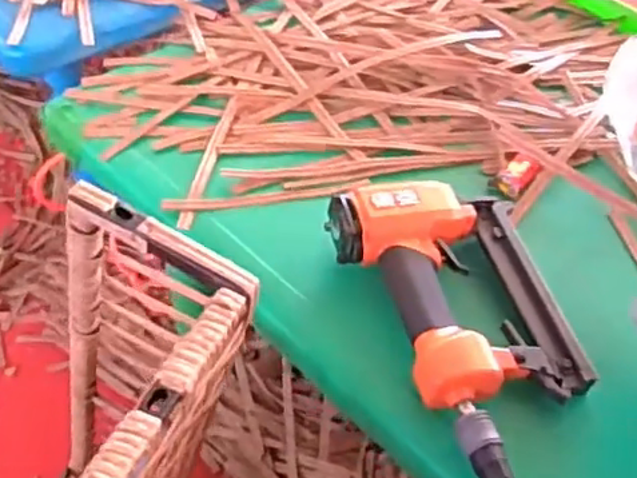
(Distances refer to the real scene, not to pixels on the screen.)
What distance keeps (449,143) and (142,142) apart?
0.304 metres

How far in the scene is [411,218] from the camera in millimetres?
633

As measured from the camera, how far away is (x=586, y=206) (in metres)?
0.714

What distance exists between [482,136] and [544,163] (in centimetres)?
6.8

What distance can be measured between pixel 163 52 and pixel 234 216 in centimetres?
24.7

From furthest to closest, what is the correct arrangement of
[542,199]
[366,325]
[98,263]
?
1. [542,199]
2. [366,325]
3. [98,263]

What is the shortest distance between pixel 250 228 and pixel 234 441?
453 millimetres

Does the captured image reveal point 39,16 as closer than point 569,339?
No

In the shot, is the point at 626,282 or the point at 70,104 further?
the point at 70,104

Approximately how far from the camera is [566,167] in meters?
0.730

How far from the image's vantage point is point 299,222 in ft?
2.224

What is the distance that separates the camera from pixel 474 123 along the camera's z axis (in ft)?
2.541

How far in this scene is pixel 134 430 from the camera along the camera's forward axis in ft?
1.349

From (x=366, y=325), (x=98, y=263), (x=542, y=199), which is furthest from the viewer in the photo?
(x=542, y=199)

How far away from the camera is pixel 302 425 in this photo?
41.69 inches

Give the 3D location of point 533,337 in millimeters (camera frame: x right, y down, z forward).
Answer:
(172, 79, 607)

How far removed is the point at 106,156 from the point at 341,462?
0.517m

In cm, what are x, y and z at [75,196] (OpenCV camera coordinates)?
(-15.1, -2.6, 48.5)

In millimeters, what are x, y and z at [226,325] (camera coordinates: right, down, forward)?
(-55, 51, 460)

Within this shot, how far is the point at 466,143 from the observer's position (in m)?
0.767

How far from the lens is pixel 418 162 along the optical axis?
0.756 meters

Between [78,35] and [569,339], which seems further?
[78,35]

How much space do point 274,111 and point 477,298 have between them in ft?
0.957
